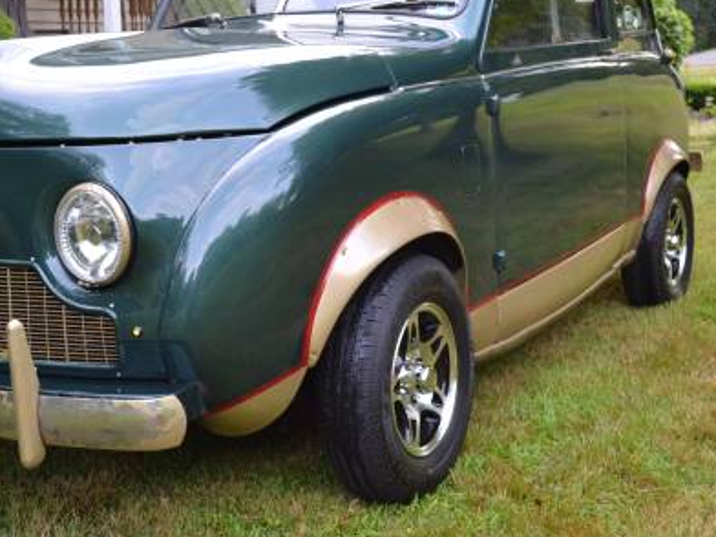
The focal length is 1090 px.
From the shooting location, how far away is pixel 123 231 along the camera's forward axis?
263 centimetres

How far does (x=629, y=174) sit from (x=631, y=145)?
13 cm

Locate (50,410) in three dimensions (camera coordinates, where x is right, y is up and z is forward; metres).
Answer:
(-0.75, -0.35, 2.65)

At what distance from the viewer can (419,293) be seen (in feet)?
10.3

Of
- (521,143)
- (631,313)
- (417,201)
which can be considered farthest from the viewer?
(631,313)

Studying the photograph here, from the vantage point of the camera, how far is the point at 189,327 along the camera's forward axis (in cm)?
263

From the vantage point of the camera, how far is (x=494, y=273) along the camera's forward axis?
370 centimetres

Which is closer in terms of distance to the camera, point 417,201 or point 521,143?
point 417,201

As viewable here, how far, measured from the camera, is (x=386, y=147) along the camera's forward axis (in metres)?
3.09

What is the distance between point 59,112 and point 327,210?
0.74 m

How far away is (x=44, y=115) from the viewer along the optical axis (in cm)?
276

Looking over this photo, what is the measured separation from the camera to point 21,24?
351 inches

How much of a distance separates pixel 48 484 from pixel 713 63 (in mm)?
49015

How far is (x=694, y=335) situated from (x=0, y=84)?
3252mm

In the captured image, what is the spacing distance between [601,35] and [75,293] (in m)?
2.93

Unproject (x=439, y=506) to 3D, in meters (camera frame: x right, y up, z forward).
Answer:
(0.23, -0.68, 3.16)

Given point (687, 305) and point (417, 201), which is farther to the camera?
point (687, 305)

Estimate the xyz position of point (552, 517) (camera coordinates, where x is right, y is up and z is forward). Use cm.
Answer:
(54, -69, 308)

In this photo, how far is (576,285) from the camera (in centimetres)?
444

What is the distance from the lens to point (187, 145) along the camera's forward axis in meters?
2.73

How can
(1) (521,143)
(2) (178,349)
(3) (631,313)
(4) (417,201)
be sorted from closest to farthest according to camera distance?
1. (2) (178,349)
2. (4) (417,201)
3. (1) (521,143)
4. (3) (631,313)

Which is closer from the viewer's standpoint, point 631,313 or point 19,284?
point 19,284

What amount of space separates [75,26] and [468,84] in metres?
7.74
